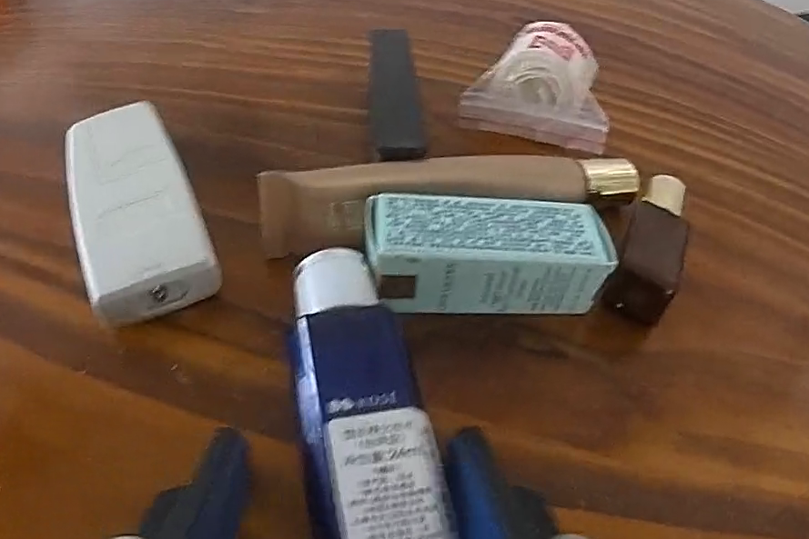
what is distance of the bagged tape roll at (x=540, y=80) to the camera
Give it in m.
0.192 m.
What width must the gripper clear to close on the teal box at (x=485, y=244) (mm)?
32 mm.
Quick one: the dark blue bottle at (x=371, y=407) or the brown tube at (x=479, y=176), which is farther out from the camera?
The brown tube.
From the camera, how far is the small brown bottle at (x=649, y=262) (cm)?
14.3 cm.
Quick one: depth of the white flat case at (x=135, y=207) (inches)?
6.3 in.
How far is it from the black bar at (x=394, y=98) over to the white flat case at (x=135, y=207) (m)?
0.091 m.
